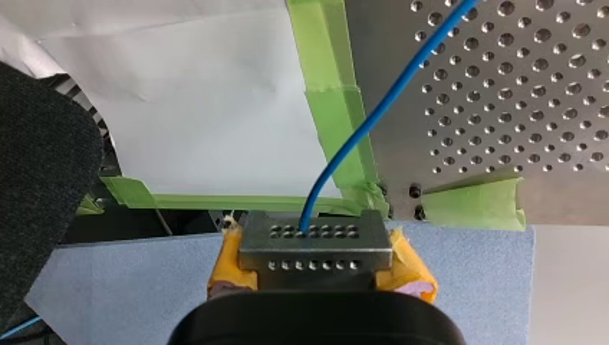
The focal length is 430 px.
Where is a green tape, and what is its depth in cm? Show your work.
Position in the image: (474, 206)
Edges: (425, 213), (515, 204)
Size in the image = sqrt((515 - 425)**2 + (213 - 204)**2) = 90 px
Actual size ~ 7.4 cm
Depth = focal length * actual size / size in the image = 430 * 7.4 / 90 = 35.4 cm
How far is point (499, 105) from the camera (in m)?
0.301
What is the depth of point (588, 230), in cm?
41.8
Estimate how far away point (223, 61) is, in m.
0.342
